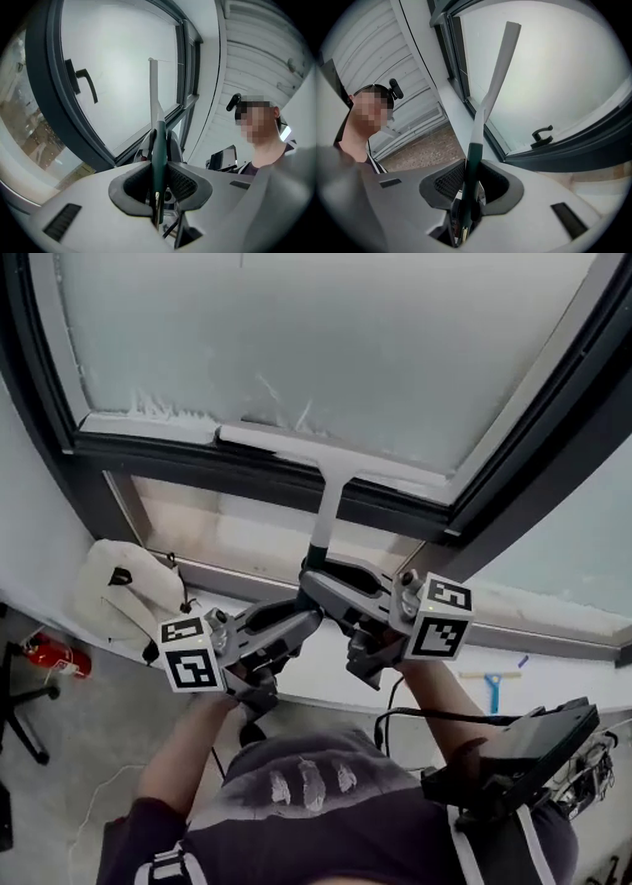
<question>At what distance from the camera does the green grip located at (159, 162) appear in metres? Answer in JSON.</question>
<answer>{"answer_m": 0.095}</answer>
<question>Say the depth of the point at (216, 149). (in metres) Answer in JSON.</question>
<answer>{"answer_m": 1.810}</answer>
<question>Say the depth of the point at (148, 93). (in metres) Answer in JSON.</question>
<answer>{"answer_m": 0.466}</answer>
